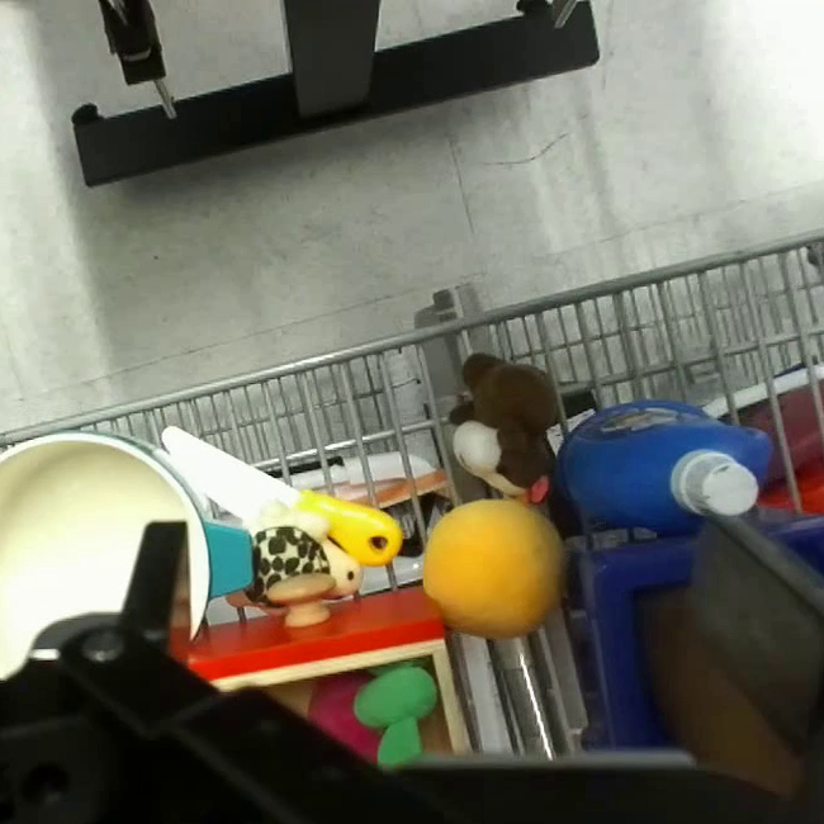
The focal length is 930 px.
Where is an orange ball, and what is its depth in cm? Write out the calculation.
Pixel: (492, 559)
Endpoints: (424, 568), (562, 568)
Span in the image = 562 − 424 = 138 px
Real span ≈ 6.1 cm
Distance from the camera = focal length × real span ÷ span in the image = 930 × 6.1 ÷ 138 = 41.1 cm
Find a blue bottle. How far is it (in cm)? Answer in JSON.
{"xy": [662, 467], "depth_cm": 36.5}
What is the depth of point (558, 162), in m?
1.14
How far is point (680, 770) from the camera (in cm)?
9.6
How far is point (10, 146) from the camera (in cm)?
118.6
